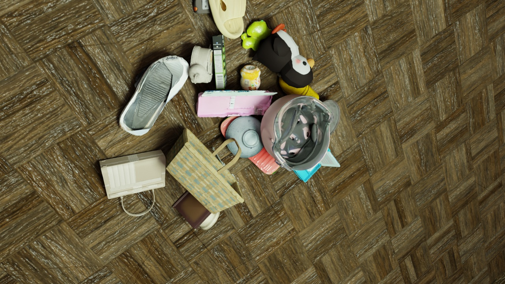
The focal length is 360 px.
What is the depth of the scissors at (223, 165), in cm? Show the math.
Edge pixels: (212, 147), (235, 180)
Real span across the view: about 13.5 cm
Apparent span = sqrt((235 - 212)^2 + (180 - 147)^2) = 40 px
Depth = focal length * real span / apparent span = 360 * 13.5 / 40 = 121.5 cm
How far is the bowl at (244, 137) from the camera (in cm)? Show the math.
Edge pixels: (245, 116), (245, 158)
Real span across the view: about 13.2 cm
Apparent span = 158 - 116 = 42 px
Depth = focal length * real span / apparent span = 360 * 13.2 / 42 = 113.1 cm
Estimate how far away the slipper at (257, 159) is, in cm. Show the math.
Edge pixels: (226, 118), (279, 167)
Real span across the view: about 24.1 cm
Apparent span = sqrt((279 - 226)^2 + (167 - 118)^2) = 72 px
Depth = focal length * real span / apparent span = 360 * 24.1 / 72 = 120.5 cm
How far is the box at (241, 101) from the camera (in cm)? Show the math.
Edge pixels: (196, 103), (270, 103)
Real span across the view: about 22.1 cm
Apparent span = 270 - 196 = 74 px
Depth = focal length * real span / apparent span = 360 * 22.1 / 74 = 107.5 cm
